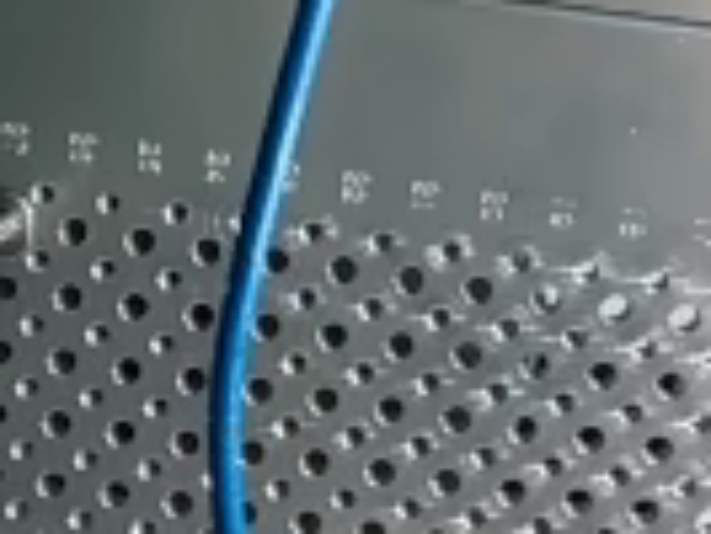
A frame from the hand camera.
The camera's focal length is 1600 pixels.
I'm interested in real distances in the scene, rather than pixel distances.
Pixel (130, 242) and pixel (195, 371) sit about 4.4 centimeters from each other.
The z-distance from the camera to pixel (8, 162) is 46.8 centimeters.
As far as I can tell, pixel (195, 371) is 48.5 centimeters from the camera.
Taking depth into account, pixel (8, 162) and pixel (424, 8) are 12.7 centimeters apart.
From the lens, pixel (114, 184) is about 46.8 centimeters away.
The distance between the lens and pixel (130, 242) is 47.3 centimeters.
